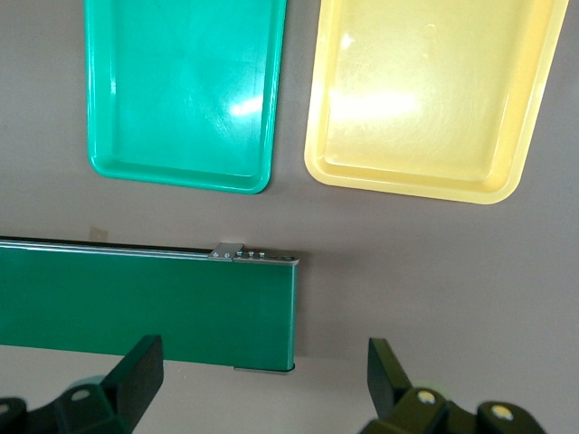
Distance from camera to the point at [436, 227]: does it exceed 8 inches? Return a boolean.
true
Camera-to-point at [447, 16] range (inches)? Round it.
around 16 inches
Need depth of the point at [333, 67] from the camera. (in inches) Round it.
around 17 inches
